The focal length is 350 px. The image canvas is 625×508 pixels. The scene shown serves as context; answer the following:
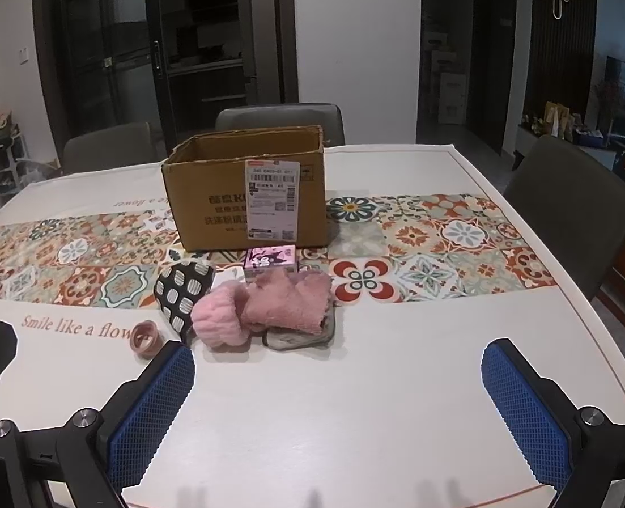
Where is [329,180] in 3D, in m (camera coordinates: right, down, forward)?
(0.035, -0.154, 0.718)

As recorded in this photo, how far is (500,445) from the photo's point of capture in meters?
0.253

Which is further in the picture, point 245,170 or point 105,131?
point 105,131

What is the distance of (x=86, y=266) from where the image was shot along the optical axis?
0.523 m

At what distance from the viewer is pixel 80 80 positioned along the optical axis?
1543 mm

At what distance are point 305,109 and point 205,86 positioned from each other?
2.898m

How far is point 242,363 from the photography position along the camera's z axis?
36.3 centimetres

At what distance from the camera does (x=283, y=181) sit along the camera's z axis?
0.456 m

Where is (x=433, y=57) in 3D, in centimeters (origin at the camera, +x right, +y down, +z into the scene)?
(129.4, -213.8, 320.8)

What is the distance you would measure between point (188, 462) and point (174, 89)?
3764 millimetres

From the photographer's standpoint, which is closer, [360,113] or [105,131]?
[105,131]

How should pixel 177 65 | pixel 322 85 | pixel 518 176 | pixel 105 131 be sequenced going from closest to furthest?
pixel 518 176 < pixel 105 131 < pixel 322 85 < pixel 177 65

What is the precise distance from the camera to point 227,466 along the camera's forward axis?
0.266 meters

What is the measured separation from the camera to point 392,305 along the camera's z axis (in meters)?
0.417

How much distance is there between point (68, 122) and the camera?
1.675m

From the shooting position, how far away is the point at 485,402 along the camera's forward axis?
0.295 m

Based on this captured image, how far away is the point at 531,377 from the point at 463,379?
277mm

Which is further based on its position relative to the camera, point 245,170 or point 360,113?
point 360,113

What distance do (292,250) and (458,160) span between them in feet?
1.763

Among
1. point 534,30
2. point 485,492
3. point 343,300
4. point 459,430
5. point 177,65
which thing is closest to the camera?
point 485,492

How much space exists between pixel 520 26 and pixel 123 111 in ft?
9.336

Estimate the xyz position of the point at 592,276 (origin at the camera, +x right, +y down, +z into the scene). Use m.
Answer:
(0.437, 0.042, 0.418)

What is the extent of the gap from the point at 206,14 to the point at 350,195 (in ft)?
11.941
